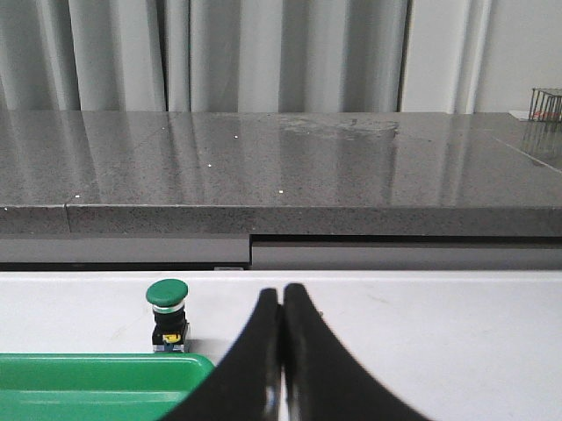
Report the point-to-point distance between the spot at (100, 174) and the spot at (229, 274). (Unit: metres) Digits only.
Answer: 0.249
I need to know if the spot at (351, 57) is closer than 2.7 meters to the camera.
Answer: Yes
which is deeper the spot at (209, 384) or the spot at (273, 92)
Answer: spot at (273, 92)
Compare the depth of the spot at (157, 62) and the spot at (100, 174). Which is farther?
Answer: spot at (157, 62)
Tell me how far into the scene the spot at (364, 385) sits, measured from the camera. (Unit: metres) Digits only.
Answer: 0.069
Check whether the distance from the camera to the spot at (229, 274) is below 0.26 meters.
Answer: No
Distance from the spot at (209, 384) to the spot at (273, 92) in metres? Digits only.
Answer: 1.058
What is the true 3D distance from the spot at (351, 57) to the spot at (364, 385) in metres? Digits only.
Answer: 1.088
